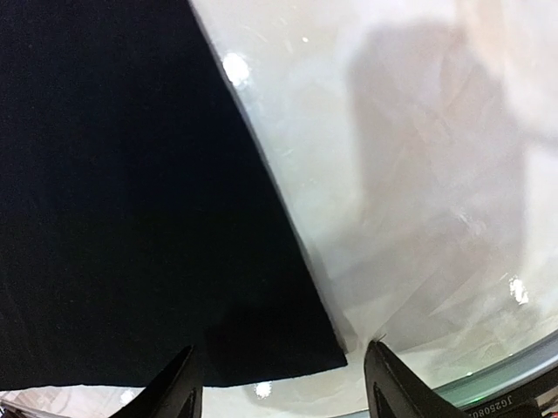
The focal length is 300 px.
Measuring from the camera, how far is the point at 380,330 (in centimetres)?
9.0

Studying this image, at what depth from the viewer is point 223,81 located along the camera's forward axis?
68 millimetres

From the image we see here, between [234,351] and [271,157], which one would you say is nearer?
[271,157]

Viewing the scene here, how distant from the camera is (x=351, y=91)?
2.53 inches

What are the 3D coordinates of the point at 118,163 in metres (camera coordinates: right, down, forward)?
(-0.049, -0.014, 0.081)

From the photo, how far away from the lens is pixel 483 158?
6.4cm

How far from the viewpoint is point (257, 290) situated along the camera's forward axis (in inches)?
3.53

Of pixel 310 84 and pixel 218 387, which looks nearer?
pixel 310 84

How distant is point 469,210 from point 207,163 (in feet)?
0.237

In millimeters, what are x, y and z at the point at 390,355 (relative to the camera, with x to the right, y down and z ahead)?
(33, 45, 79)

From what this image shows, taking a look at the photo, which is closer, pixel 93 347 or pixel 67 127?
pixel 67 127

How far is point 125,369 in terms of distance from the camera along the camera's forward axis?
12.7 cm

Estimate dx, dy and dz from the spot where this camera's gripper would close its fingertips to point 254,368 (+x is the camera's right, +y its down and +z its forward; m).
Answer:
(-0.012, 0.011, 0.013)

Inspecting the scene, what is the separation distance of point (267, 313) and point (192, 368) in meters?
0.031

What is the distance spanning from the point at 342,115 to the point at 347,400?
113 millimetres

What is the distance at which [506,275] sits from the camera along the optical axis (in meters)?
0.075

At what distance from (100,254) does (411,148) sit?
0.353 feet

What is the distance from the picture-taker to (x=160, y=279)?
0.311ft

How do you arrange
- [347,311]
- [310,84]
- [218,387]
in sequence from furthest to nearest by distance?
[218,387] → [347,311] → [310,84]

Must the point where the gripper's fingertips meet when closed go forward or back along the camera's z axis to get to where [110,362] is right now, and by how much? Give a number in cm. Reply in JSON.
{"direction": "forward", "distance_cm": 3.4}

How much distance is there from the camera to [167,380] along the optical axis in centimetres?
6.8

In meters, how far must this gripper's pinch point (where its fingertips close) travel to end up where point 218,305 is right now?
0.030

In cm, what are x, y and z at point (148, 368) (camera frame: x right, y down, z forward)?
(-6.4, 7.8, 12.1)

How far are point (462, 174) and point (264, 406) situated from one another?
125 millimetres

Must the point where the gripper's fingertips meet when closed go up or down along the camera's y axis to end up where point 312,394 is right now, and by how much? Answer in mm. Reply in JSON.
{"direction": "down", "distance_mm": 26}

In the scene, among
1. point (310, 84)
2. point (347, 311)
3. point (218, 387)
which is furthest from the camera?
point (218, 387)

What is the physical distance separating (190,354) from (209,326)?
0.016m
